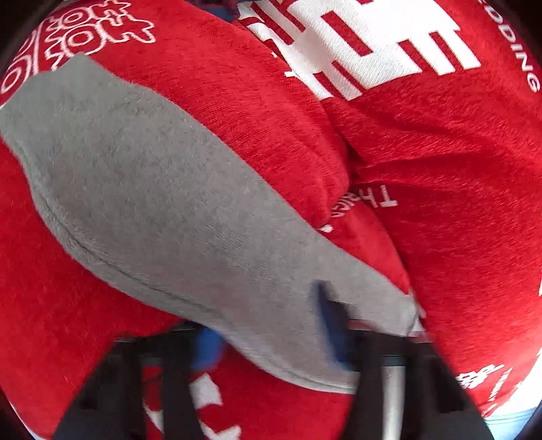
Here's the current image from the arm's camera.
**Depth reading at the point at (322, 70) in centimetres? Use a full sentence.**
The camera sees the point at (322, 70) at a depth of 17.8 cm.

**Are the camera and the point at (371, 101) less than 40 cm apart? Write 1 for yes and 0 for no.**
1

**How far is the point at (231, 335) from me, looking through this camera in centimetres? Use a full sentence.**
In this image, the depth of the point at (231, 335) is roughly 8.6 cm.

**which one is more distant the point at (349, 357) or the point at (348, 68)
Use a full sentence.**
Out of the point at (349, 357) and the point at (348, 68), the one further from the camera is the point at (348, 68).

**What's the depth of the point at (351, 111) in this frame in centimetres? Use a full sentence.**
The camera's distance to the point at (351, 111) comes out to 18.3 cm.

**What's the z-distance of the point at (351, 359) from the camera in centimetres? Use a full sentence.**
Relative to the camera, the point at (351, 359) sits at a depth of 6.2 cm.

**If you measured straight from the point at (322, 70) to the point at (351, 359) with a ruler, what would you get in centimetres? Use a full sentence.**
Measured in 3D, the distance from the point at (322, 70) to the point at (351, 359) is 25.5 cm.

